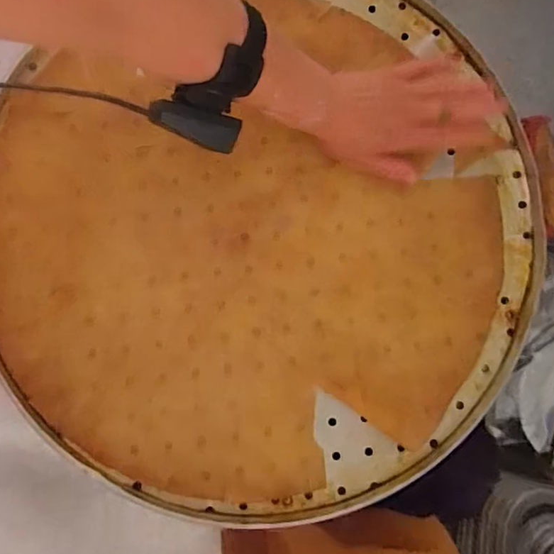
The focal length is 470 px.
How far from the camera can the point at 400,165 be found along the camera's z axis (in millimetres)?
436

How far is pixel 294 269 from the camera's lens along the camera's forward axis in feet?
1.513

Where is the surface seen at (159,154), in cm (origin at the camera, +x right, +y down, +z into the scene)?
(-11.4, -11.9, 43.1)

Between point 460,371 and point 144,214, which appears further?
point 460,371

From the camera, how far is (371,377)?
474mm

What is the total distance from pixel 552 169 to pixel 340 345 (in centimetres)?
29.5

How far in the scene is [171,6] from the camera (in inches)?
10.43

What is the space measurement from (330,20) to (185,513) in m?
0.481

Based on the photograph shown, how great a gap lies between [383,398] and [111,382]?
0.829 ft

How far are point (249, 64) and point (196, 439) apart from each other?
334 millimetres

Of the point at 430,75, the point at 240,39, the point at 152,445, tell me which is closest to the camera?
the point at 240,39

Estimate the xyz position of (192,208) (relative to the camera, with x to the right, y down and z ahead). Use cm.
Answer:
(-8.2, -6.7, 43.9)

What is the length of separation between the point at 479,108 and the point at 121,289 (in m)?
0.352

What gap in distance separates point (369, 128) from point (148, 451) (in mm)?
352

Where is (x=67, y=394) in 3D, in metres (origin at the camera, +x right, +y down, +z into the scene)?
(-0.196, 0.105, 0.439)

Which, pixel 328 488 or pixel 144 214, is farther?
pixel 328 488

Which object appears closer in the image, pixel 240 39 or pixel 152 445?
pixel 240 39

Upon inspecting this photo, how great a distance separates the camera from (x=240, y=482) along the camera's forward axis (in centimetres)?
46.3

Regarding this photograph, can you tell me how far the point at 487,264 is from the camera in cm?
49.5

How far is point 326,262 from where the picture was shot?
0.466 meters

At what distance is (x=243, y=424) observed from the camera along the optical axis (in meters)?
0.464

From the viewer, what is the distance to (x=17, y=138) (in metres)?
0.403

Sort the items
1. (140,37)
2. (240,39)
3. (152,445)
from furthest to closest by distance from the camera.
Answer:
(152,445)
(240,39)
(140,37)
